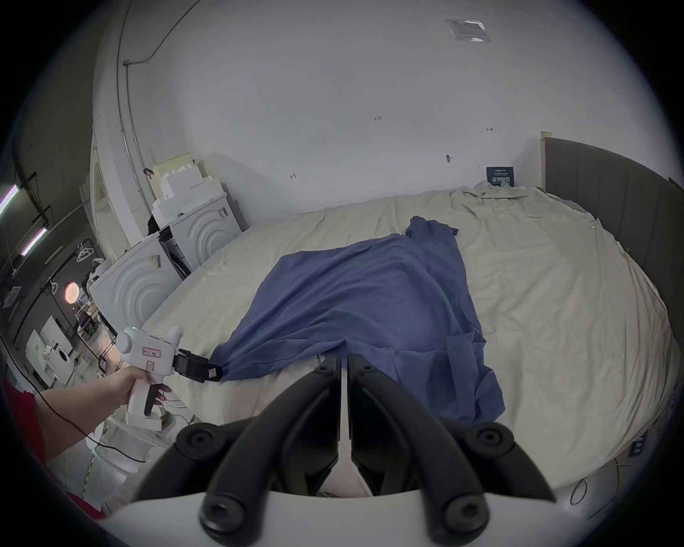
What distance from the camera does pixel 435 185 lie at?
3.286ft

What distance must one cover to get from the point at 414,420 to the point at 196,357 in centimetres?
43.3

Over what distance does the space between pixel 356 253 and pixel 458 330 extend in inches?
14.04

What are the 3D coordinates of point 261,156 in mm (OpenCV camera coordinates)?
(-577, -839, 1221)

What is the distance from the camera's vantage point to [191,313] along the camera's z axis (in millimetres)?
609

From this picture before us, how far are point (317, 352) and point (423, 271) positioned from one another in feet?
0.907

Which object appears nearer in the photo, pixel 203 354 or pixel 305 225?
pixel 203 354

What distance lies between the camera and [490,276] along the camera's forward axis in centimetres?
37.0

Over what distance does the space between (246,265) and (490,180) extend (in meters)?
1.336

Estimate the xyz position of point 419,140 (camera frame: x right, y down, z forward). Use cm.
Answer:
(41.9, -71.8, 89.1)

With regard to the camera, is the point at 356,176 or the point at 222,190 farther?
the point at 222,190

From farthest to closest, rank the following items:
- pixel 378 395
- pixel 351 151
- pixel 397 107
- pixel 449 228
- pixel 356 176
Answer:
pixel 356 176
pixel 351 151
pixel 397 107
pixel 449 228
pixel 378 395

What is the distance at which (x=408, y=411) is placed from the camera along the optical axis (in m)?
0.058

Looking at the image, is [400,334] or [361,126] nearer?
[400,334]

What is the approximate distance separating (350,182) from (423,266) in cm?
91.3

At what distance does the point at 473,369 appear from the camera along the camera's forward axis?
0.199 meters

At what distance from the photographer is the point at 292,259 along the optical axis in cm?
65.4

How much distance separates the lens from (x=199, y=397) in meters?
0.319

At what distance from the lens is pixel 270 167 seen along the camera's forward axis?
1256mm

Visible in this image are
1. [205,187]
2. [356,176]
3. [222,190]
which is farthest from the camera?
[222,190]

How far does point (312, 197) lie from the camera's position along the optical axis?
130.1 cm

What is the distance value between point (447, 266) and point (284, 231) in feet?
2.798

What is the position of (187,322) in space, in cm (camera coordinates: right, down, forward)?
(-55.0, 17.3, 57.2)
